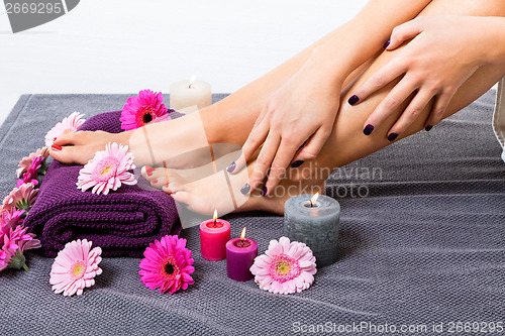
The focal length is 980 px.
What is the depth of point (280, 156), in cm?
129.6
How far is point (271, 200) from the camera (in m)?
1.34
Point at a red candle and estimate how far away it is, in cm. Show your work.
Position in the image: (214, 238)
Opposite edges: (212, 260), (216, 210)
Size in pixels = √((216 − 212)² + (260 − 210)²) = 50 px
True size ≈ 6.4 cm
Distance = focal length × true size ÷ size in pixels = 980 × 6.4 ÷ 50 = 125.4 cm
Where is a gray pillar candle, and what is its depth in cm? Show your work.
Position in the image: (314, 225)
Opposite edges: (297, 196), (334, 261)
Size in pixels = √((334 − 297)² + (261 − 196)²) = 75 px
True size ≈ 9.3 cm
Distance = focal length × true size ÷ size in pixels = 980 × 9.3 ÷ 75 = 121.5 cm
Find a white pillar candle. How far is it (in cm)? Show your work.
Position in the image: (190, 95)
Opposite edges: (170, 97), (211, 93)
Size in pixels = √((211 − 170)² + (97 − 93)²) = 41 px
True size ≈ 6.6 cm
Distance = focal length × true size ÷ size in pixels = 980 × 6.6 ÷ 41 = 157.8 cm
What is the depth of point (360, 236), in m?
1.28
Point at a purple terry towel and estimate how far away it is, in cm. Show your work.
Position in the image: (99, 212)
Opposite edges: (36, 202), (178, 218)
Size in pixels = √((178 − 36)² + (218 − 202)²) = 143 px
True size ≈ 17.9 cm
Distance = focal length × true size ÷ size in pixels = 980 × 17.9 ÷ 143 = 122.7 cm
